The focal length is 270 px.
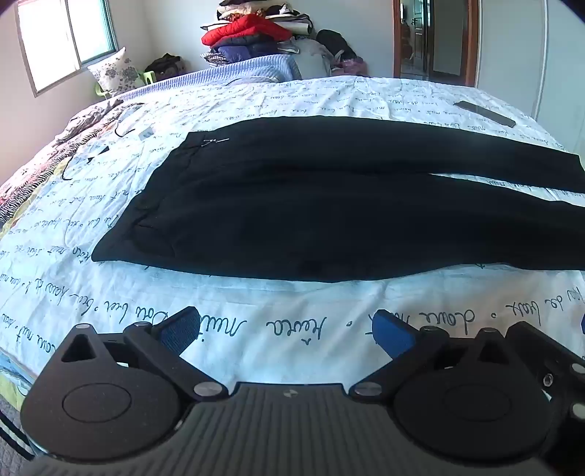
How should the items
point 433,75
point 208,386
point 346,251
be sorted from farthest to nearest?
point 433,75
point 346,251
point 208,386

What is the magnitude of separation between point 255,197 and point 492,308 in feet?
0.797

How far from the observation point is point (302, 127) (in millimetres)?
397

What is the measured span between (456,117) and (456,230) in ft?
1.336

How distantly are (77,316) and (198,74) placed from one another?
4.264ft

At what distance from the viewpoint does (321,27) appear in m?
1.906

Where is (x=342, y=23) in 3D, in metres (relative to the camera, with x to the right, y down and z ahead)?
(0.490, -2.025, 1.844)

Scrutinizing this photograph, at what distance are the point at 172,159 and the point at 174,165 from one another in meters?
0.027

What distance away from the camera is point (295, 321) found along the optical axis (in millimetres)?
181

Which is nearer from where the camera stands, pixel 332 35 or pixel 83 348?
pixel 83 348

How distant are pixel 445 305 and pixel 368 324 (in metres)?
0.062

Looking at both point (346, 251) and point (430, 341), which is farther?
point (346, 251)

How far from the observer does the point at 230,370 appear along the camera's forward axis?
16.0cm

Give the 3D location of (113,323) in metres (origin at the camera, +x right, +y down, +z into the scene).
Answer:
(-0.154, 0.069, 0.195)

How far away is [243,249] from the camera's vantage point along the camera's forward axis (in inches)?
9.13

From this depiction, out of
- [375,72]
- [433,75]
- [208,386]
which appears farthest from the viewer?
[433,75]

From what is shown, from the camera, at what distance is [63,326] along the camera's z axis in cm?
19.4

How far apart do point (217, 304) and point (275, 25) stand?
2.307 meters

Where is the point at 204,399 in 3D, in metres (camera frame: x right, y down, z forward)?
(-0.021, 0.038, 0.057)

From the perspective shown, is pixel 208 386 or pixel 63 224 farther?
pixel 63 224

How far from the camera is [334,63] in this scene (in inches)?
76.25

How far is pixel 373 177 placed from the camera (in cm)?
29.3

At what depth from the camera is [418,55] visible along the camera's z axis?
9.964 ft
